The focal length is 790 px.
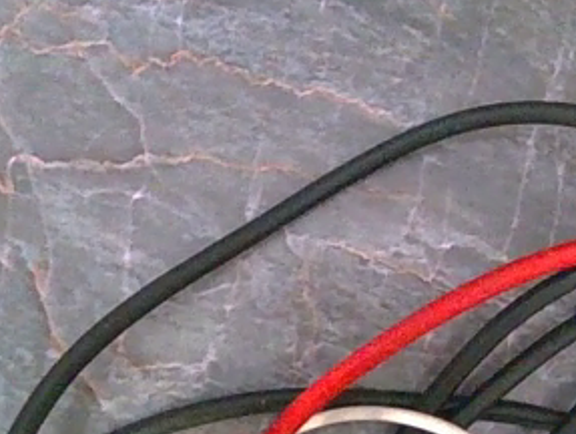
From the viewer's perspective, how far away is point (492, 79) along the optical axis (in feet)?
0.386

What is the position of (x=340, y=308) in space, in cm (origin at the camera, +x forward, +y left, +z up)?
(11.3, -0.8, -1.3)

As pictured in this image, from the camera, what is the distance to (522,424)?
0.354 feet

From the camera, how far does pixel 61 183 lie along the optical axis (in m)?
0.117

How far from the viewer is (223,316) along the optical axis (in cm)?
11.4

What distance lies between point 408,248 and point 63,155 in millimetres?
52

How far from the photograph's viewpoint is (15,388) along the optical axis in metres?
0.113

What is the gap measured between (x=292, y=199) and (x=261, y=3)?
3.1 centimetres

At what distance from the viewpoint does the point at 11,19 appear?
0.398 feet

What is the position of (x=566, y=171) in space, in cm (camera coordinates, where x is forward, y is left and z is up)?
(11.5, -4.2, 0.7)

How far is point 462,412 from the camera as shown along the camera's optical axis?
10.5 cm

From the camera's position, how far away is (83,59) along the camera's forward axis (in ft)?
0.394

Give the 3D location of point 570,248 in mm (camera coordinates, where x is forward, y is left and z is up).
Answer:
(99, -37, -4)

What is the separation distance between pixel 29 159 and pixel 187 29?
0.030 m

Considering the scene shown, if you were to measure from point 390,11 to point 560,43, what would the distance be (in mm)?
27

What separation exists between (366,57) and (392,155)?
0.054ft

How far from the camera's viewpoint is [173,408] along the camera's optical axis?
109 mm
